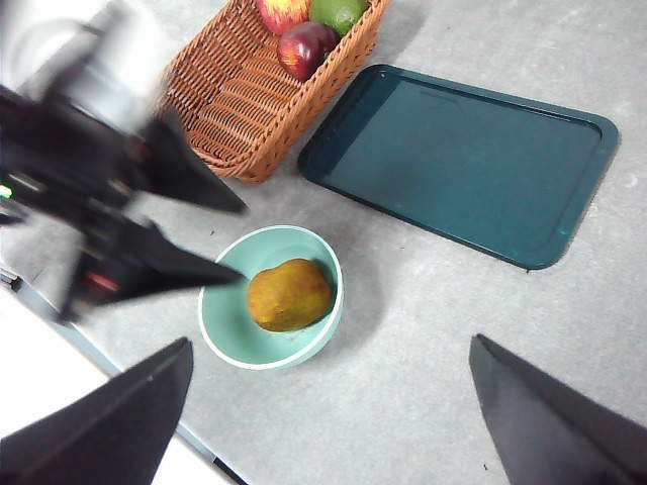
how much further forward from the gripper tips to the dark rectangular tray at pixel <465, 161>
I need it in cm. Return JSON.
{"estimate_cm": 32.0}

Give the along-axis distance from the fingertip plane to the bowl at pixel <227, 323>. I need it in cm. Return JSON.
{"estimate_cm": 21.6}

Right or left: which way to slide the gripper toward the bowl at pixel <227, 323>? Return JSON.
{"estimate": "left"}

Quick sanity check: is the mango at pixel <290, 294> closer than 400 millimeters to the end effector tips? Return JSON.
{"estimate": true}

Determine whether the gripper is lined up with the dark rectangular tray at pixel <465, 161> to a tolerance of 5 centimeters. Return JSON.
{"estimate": false}

